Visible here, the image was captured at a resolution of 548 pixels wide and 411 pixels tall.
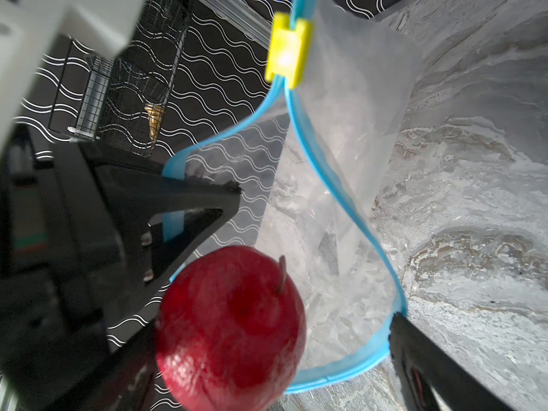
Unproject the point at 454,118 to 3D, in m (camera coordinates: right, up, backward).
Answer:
(0.215, 0.097, -0.267)

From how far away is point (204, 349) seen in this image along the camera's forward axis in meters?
0.078

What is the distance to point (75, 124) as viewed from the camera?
40.6 cm

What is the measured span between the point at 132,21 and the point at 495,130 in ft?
1.045

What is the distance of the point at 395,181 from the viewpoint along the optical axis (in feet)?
1.022

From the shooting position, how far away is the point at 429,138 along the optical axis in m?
0.285

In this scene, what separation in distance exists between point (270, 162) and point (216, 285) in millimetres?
568

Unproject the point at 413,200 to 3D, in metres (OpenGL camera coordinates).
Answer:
(0.176, 0.006, -0.287)

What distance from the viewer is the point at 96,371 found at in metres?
0.069

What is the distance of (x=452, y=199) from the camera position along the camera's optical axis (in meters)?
0.252

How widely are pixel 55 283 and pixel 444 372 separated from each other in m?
0.107

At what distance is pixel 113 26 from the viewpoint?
61 millimetres

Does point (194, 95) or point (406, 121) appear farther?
point (194, 95)

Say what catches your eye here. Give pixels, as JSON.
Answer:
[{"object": "light blue zipper", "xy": [337, 199]}, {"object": "yellow slider", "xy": [288, 58]}]

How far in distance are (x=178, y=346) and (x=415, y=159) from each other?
1.054ft

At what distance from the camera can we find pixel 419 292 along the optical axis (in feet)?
0.854

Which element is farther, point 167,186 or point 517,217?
point 517,217

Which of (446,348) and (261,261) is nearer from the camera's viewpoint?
(261,261)
